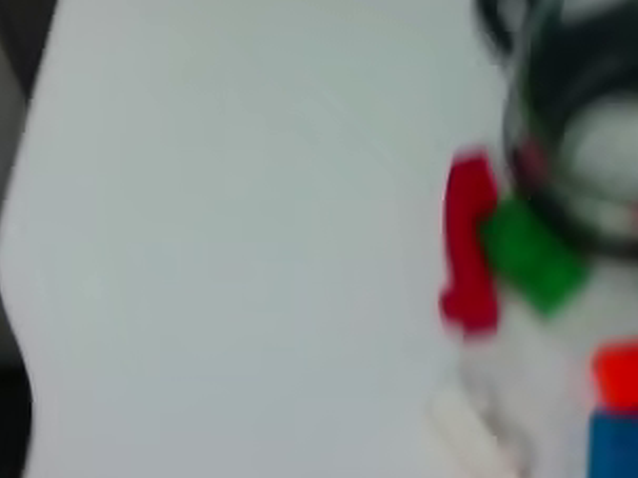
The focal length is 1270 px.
the spot at <68, 24> depth (from camera) (centimetres): 39
the spot at <445, 196> z distance from camera (centimetres): 36
measured depth of the spot at <411, 41> (centimetres): 39
Euclidean the spot at <169, 304>–the spot at <411, 41> (centimetres): 11
